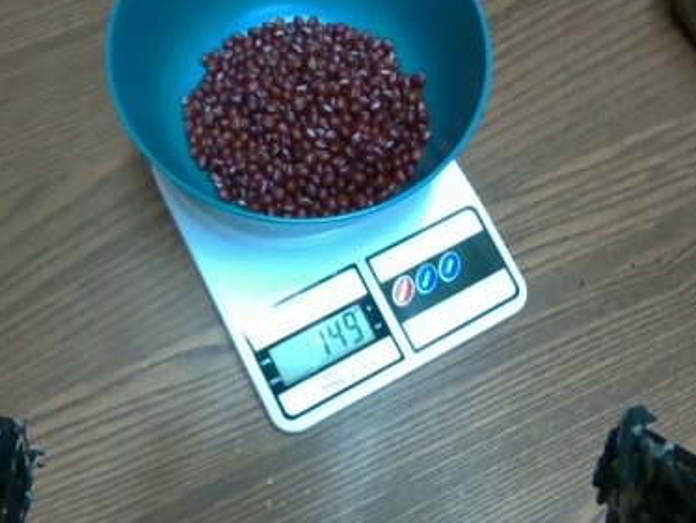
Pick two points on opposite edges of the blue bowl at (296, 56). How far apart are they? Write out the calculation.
True size ≈ 16.8 cm
Edge pixels: (108, 64), (490, 64)
Size in the image = 490 − 108 = 382 px
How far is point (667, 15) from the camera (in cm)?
40.8
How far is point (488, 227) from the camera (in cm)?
33.4
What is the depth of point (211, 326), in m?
0.331
